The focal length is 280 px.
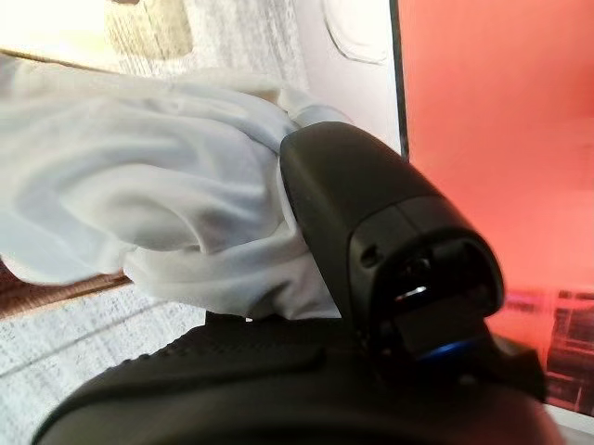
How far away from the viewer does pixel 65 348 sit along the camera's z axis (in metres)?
0.638

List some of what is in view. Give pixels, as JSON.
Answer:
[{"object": "cloth", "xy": [139, 205]}]
